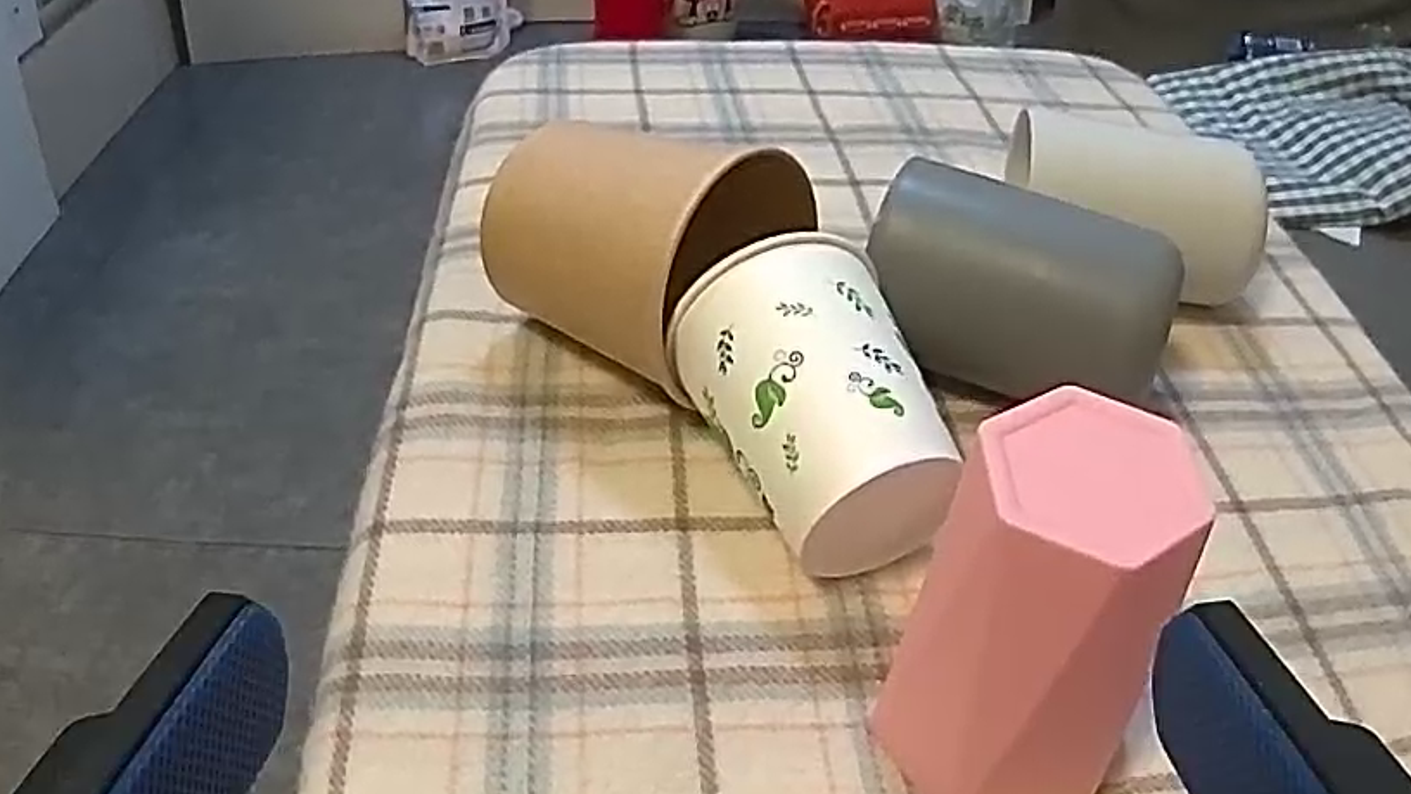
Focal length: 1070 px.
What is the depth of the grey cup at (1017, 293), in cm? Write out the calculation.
Actual span ~ 6.7 cm
Opposite edges: (987, 392), (1047, 198)
Span in pixels = sqrt((1047 - 987)**2 + (392 - 198)**2) = 203 px
Distance = focal length * actual span / span in pixels = 1070 * 6.7 / 203 = 35.3 cm
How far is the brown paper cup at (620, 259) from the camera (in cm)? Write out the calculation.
Actual span ~ 7.3 cm
Opposite edges: (576, 339), (687, 141)
Span in pixels = sqrt((687 - 576)**2 + (339 - 141)**2) = 227 px
Distance = focal length * actual span / span in pixels = 1070 * 7.3 / 227 = 34.4 cm
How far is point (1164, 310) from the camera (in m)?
0.321
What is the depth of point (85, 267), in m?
1.318
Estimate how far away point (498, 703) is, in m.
0.260
